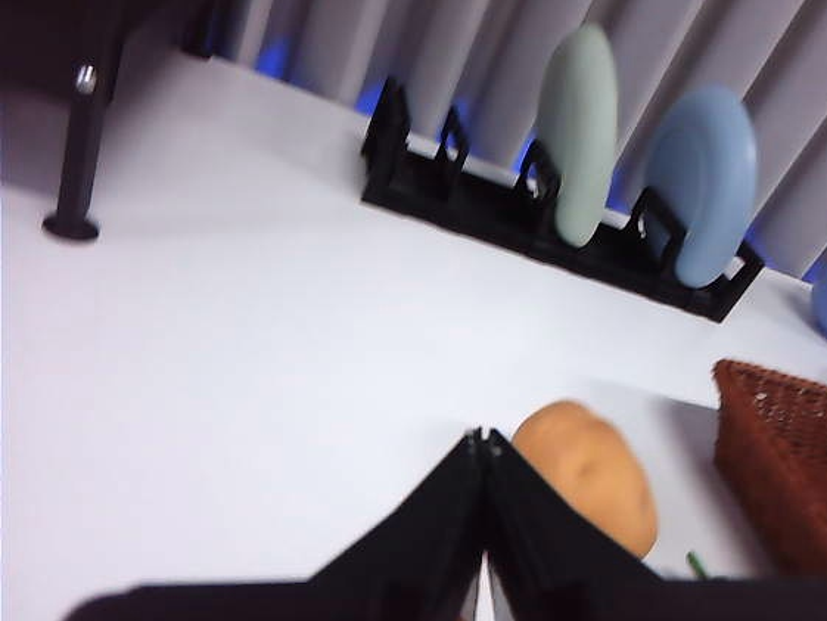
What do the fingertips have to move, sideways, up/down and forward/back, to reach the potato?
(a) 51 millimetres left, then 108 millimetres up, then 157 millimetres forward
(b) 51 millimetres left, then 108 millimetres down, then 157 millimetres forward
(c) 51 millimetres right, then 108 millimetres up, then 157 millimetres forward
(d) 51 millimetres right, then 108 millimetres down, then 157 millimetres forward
d

